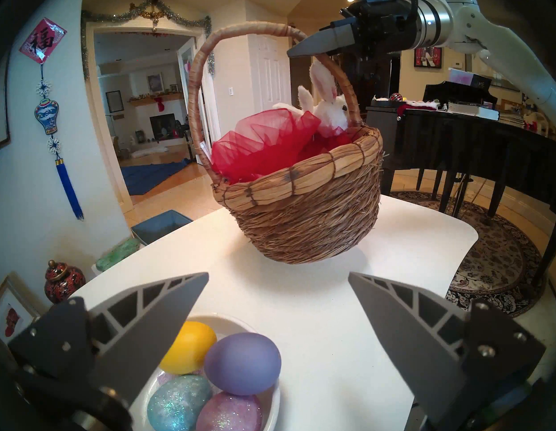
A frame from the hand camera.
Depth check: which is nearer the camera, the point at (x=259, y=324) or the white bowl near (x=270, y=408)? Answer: The white bowl near (x=270, y=408).
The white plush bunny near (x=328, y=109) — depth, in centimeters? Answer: ~28.7 cm.
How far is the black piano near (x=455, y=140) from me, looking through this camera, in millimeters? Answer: ~877 mm.
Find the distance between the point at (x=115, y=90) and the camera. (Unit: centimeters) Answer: ~426.5 cm.
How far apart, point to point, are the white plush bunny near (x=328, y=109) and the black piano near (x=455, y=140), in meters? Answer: ~0.976 m.
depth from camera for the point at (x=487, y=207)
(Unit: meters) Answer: ~1.941 m.
